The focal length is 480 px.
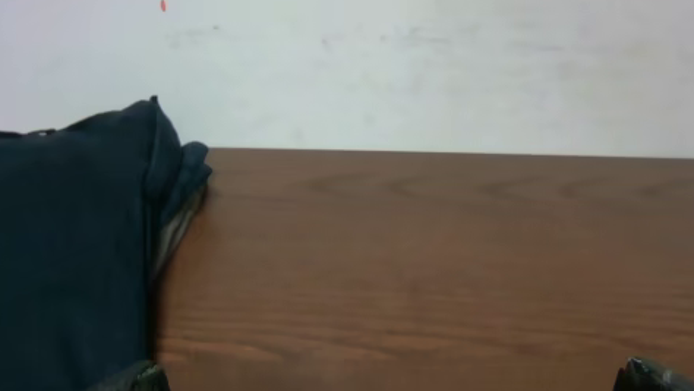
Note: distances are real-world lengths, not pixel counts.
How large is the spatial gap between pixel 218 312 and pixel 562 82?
1.598 feet

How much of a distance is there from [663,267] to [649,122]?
283 millimetres

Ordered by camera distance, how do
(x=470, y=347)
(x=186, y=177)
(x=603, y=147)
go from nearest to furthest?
(x=470, y=347), (x=186, y=177), (x=603, y=147)

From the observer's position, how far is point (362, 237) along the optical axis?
1.469ft

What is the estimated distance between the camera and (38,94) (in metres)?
0.608

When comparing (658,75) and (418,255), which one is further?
(658,75)

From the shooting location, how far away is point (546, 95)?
0.591 m

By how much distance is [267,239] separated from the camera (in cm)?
44.5

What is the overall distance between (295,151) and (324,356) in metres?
0.340

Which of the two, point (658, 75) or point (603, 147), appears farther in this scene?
point (603, 147)

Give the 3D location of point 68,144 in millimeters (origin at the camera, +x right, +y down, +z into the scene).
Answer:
(-236, -43, 431)

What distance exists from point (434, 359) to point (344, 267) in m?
0.120

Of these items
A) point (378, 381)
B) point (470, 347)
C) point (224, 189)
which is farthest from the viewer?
point (224, 189)

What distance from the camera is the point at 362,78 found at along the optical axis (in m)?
0.586

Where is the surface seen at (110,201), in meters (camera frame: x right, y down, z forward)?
(-0.181, 0.005, 0.385)

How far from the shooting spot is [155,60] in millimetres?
585

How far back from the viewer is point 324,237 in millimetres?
448

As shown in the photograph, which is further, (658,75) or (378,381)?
(658,75)

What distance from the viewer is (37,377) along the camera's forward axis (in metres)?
0.284

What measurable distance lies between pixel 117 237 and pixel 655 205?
1.755 feet

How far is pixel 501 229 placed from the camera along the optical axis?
0.461 m

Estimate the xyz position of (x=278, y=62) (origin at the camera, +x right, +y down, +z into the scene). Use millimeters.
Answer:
(-79, -157, 581)

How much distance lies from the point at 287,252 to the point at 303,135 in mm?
234
